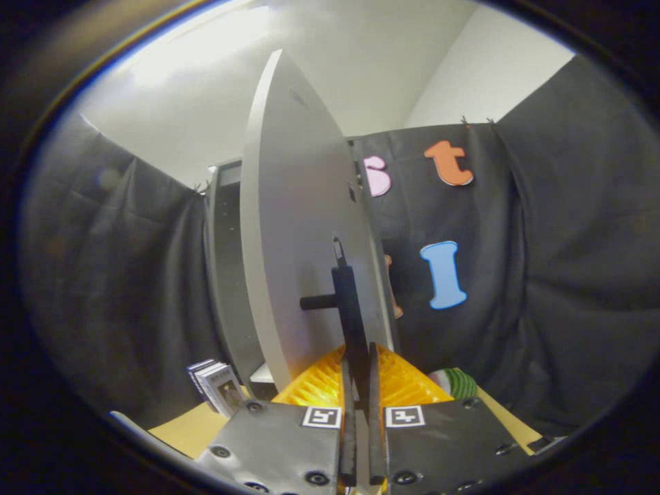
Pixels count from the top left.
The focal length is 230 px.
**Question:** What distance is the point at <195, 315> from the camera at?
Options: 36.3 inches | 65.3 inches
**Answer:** 36.3 inches

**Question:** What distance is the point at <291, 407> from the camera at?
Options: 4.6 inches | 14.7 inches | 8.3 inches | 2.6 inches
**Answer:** 2.6 inches

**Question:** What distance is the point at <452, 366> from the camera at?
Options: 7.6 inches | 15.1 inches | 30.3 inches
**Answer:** 30.3 inches

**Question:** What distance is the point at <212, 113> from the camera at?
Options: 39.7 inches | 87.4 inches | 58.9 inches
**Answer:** 58.9 inches

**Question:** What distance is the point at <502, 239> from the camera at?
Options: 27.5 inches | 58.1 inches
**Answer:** 27.5 inches

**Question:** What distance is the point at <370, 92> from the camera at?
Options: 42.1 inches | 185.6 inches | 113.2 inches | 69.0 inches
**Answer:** 69.0 inches

